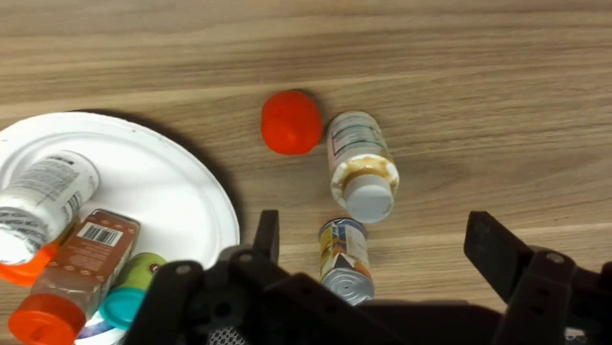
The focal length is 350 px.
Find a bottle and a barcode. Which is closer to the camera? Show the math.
Bottle: pixel (364, 183), depth: about 19.5 cm
Barcode: pixel (94, 233), depth: about 29.3 cm
Compare the depths: 19.5 < 29.3
Answer: bottle
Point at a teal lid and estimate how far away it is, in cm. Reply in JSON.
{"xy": [122, 302], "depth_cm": 30.1}
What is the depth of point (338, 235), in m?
0.302
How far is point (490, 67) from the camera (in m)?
0.251
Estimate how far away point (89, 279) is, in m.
0.261
